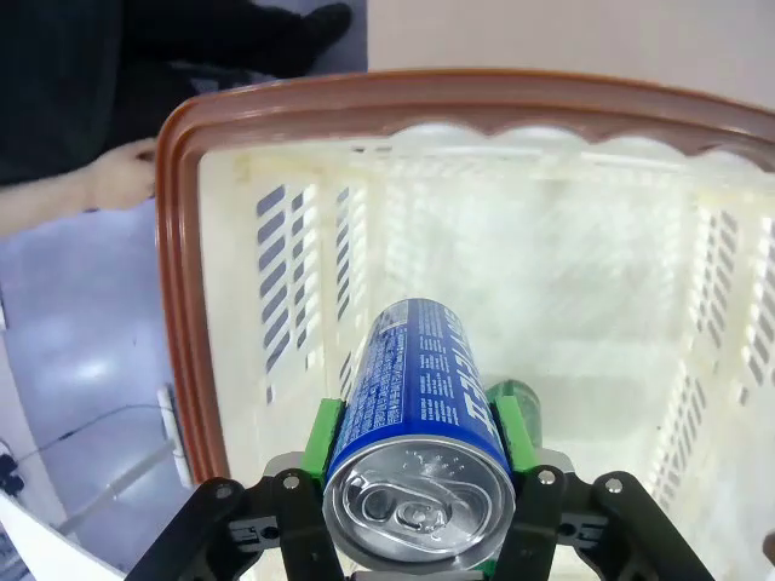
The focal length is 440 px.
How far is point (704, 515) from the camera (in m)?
0.181
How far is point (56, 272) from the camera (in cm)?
163.1
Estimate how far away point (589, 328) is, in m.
0.290
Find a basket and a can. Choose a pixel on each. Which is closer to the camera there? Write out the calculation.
Basket: pixel (585, 214), depth: about 27.3 cm
Can: pixel (418, 496), depth: about 10.3 cm
Comparison: 10.3 < 27.3
Closer: can
